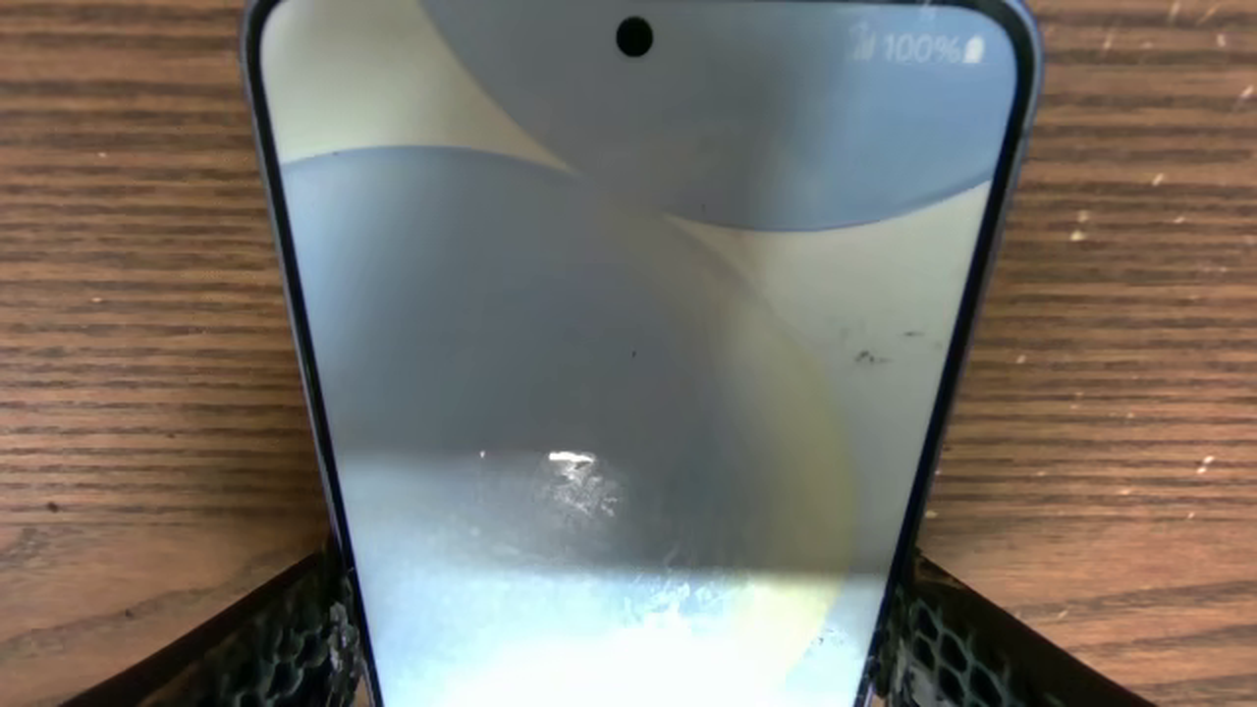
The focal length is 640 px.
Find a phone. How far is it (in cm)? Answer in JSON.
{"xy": [639, 207], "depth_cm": 6.3}
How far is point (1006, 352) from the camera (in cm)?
8.1
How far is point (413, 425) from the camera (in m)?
0.075
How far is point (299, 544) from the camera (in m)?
0.095
